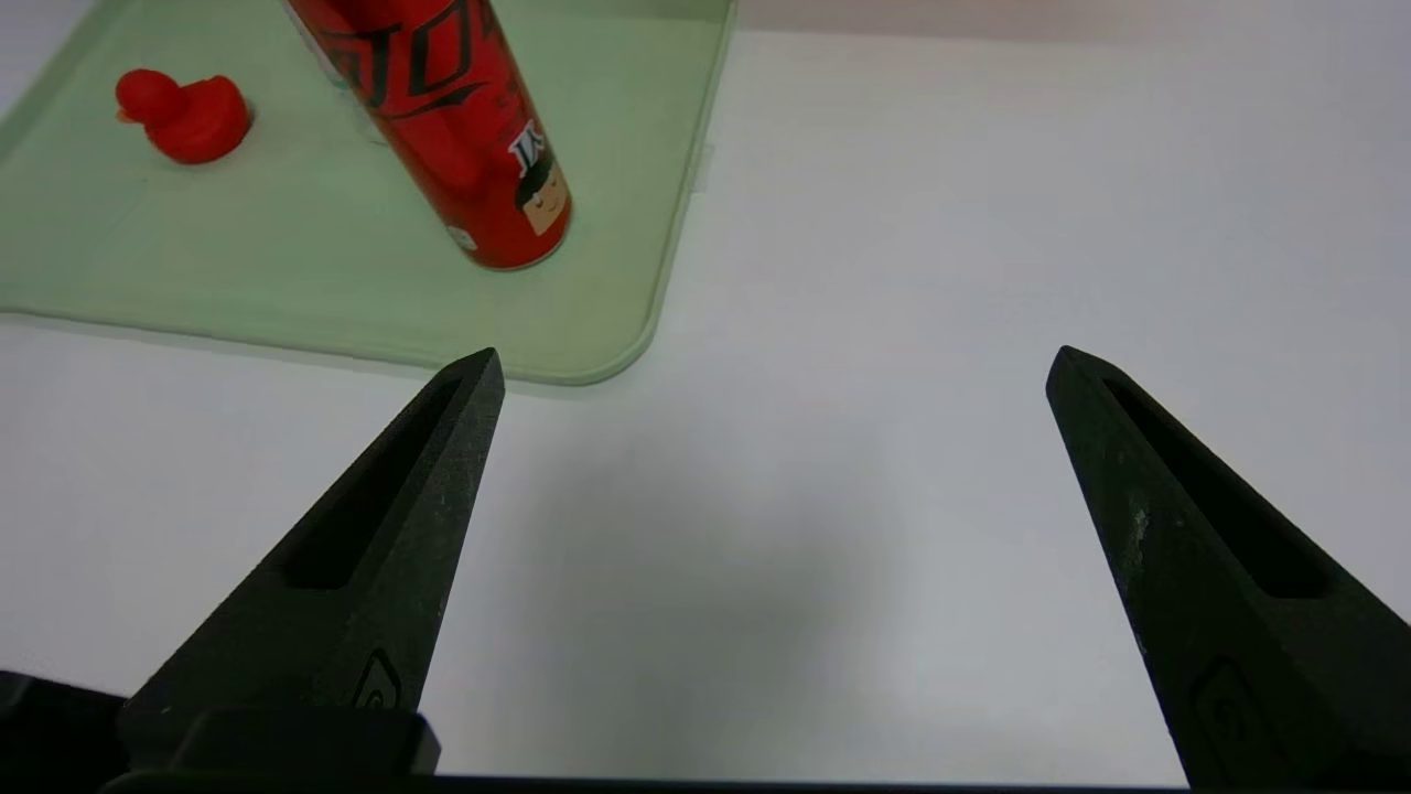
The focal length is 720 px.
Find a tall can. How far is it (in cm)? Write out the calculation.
Pixel: (440, 121)
Endpoints: (391, 146), (512, 56)
Span in the image = sqrt((512 - 391)^2 + (146 - 56)^2) = 151 px
True span: about 5.3 cm
Depth = focal length * true span / span in the image = 720 * 5.3 / 151 = 25.3 cm
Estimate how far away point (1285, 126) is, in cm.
31.8
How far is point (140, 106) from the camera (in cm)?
33.8
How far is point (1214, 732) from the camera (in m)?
0.07
